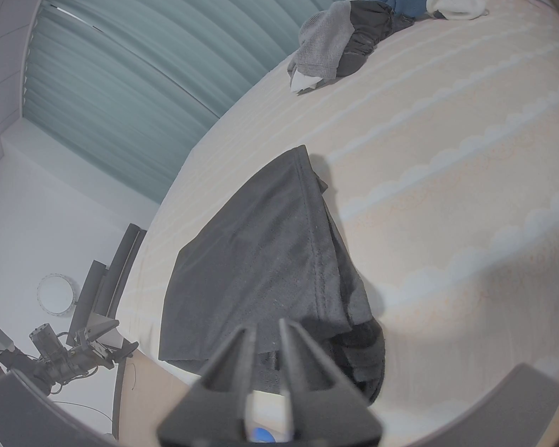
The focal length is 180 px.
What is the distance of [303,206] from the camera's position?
0.15 meters

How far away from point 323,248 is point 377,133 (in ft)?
0.44

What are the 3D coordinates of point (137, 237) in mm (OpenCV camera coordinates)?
(-1840, 180, 1977)

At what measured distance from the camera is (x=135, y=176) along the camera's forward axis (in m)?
1.89

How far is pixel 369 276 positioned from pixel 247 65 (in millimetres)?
1614

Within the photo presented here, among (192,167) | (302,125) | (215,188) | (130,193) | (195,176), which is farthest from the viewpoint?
(130,193)

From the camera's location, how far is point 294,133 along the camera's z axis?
0.28 meters

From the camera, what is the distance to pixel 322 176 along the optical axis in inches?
7.43

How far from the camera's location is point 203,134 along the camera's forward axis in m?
1.55

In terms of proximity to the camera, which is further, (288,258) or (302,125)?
(302,125)

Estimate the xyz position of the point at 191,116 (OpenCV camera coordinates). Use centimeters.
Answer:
(-77.7, -97.5, 140.3)

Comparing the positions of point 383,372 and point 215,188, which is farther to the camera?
point 215,188

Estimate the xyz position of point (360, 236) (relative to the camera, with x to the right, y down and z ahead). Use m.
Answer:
(0.060, 0.009, 0.130)

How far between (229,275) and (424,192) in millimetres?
170

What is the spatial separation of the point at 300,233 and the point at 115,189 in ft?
9.24

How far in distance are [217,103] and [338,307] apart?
172.3 centimetres

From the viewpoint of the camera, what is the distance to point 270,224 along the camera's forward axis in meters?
0.16

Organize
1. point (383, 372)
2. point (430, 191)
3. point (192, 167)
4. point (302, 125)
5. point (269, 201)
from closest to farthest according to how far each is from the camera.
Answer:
point (383, 372), point (430, 191), point (269, 201), point (302, 125), point (192, 167)

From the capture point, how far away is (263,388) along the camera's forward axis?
10.8cm

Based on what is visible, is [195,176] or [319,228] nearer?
[319,228]

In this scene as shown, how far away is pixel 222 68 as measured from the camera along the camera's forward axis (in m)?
1.12

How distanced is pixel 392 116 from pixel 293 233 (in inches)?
6.39

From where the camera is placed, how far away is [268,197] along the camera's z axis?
0.18m
